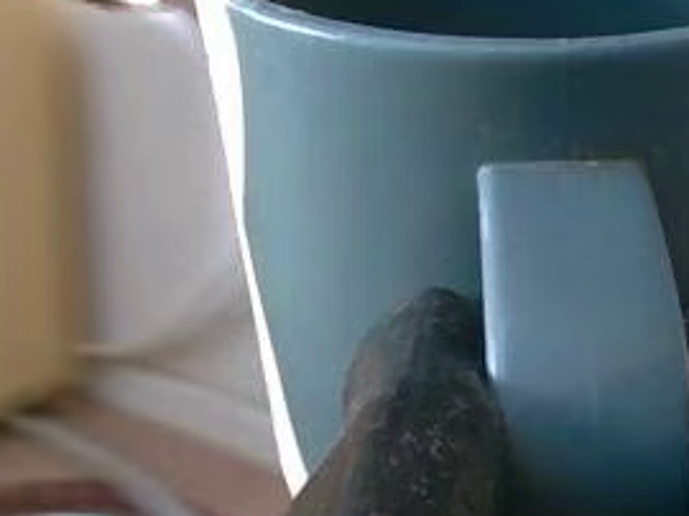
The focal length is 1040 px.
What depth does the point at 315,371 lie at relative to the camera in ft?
0.402

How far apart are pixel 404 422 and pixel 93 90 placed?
0.657 meters

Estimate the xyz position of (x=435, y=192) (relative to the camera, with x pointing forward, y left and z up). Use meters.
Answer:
(0.096, -0.009, 0.006)

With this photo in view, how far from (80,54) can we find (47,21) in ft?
0.109

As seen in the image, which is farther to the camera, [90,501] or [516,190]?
[90,501]

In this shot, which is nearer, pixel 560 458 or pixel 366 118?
pixel 560 458

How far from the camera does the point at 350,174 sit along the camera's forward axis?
3.98 inches

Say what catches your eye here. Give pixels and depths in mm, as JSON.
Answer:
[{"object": "blue mug", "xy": [537, 172], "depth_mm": 90}]

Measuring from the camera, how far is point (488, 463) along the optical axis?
0.069 metres

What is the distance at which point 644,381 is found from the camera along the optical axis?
7.4 centimetres

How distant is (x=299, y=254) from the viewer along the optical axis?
11.4 centimetres

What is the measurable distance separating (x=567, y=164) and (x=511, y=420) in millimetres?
27

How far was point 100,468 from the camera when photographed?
2.068 feet

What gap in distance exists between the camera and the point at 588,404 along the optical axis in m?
0.073

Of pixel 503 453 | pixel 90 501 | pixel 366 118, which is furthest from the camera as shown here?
pixel 90 501

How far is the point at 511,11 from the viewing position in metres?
0.165

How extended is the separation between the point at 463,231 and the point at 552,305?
20mm

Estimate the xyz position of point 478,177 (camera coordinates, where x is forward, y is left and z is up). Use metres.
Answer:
(0.092, -0.012, 0.007)
